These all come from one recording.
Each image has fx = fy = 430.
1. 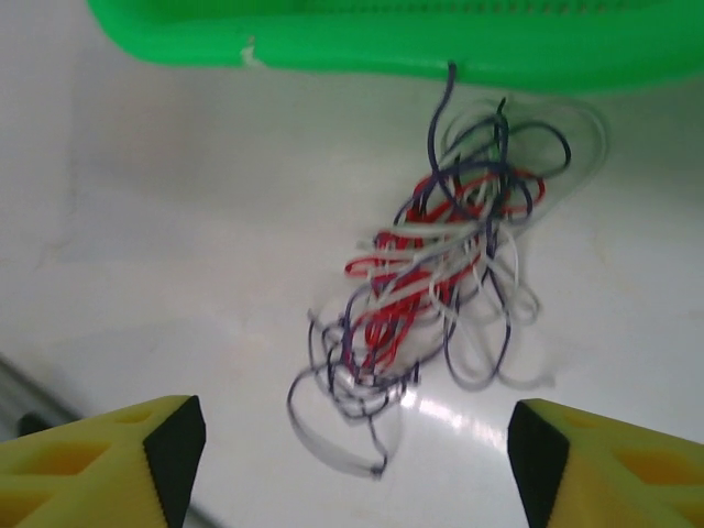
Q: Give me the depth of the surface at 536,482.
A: about 8.2 centimetres
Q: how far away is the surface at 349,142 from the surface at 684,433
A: about 19.3 centimetres
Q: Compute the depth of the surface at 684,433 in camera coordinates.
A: about 16.3 centimetres
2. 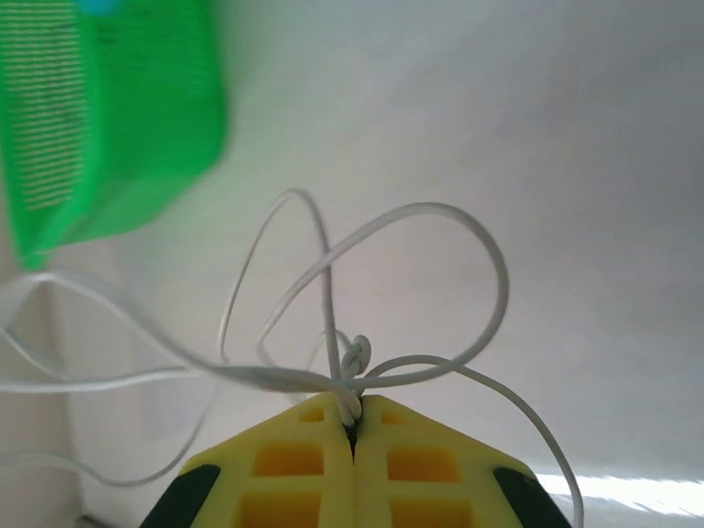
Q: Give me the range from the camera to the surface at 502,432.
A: about 17.4 centimetres
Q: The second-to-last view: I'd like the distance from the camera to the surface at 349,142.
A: about 22.9 centimetres
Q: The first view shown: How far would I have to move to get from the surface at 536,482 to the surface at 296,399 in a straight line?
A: about 19.2 centimetres
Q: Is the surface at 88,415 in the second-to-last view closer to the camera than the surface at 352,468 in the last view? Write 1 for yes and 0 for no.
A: 0
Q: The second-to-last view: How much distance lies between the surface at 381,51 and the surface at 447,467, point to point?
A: about 18.9 centimetres
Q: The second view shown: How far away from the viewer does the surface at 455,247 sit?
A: about 18.3 centimetres
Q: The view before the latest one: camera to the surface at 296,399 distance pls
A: about 25.7 centimetres
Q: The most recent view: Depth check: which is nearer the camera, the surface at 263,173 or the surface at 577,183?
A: the surface at 577,183
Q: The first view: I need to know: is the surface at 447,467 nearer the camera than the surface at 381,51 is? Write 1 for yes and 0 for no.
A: 0
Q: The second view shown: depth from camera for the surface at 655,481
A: about 13.8 centimetres
